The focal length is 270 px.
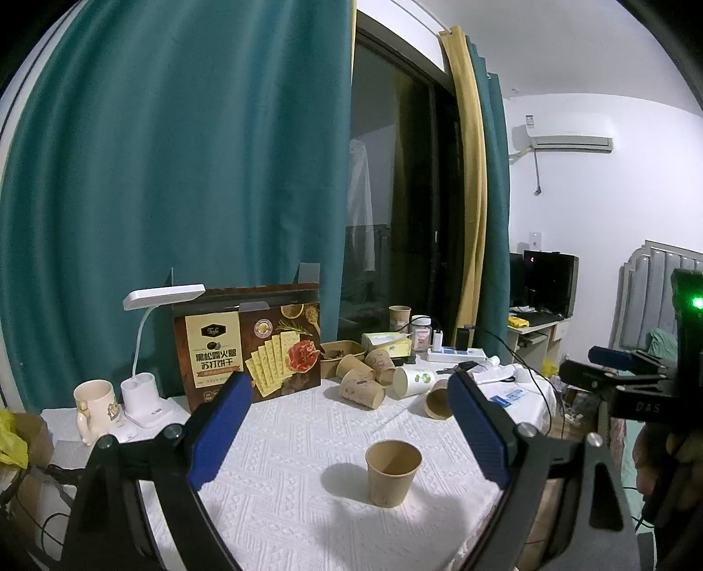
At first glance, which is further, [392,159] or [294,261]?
[392,159]

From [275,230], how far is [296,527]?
631 millimetres

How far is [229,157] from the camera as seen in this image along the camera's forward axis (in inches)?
20.27

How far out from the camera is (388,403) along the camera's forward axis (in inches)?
22.65

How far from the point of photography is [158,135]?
39.3 cm

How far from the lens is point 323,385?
0.654m

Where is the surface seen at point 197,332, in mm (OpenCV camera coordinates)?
(-286, 64, 456)

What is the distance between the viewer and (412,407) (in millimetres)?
556

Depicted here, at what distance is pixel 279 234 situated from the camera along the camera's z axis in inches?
26.06

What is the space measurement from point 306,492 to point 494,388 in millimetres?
528

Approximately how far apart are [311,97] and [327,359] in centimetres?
72.7

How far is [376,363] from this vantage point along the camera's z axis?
2.230 ft

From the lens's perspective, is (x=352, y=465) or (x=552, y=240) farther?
(x=552, y=240)

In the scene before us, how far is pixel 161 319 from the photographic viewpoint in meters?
0.507

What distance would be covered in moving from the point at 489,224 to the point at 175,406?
1402 millimetres

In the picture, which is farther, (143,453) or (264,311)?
(264,311)

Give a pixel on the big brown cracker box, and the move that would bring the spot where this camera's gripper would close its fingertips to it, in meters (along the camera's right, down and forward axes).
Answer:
(248,352), offset (-0.206, 0.075, 0.396)

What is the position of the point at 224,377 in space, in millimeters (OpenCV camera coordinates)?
(-254, 162, 499)
